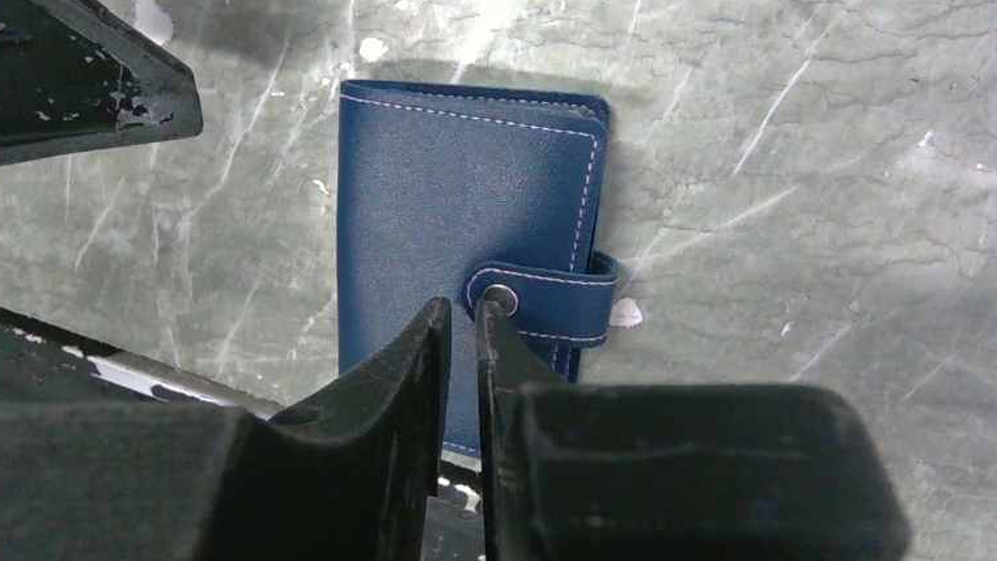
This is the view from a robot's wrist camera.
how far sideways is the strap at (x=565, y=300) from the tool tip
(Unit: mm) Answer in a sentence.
The horizontal offset in the image from the tool tip to the strap at (x=565, y=300) is 27 mm right.

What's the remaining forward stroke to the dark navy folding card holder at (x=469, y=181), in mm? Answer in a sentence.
The remaining forward travel before the fingers are even with the dark navy folding card holder at (x=469, y=181) is 27 mm.

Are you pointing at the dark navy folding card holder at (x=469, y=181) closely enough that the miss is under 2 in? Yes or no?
Yes

